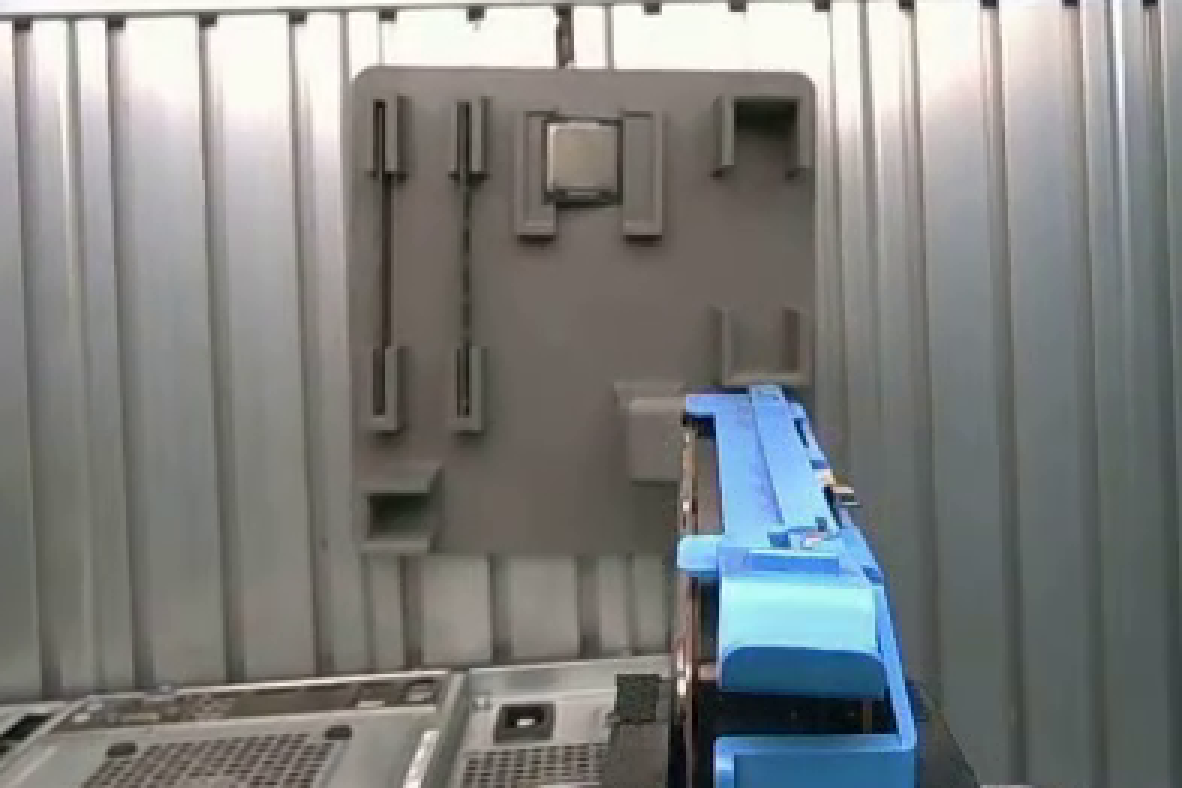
Teleop here, how wide is the grey parts tray near x=584, y=245 so I can set the jaws (millimeters)? Leave out the unit.
203

What is the depth value of the grey parts tray near x=584, y=245 (millimeters)? Leave out the unit.
535

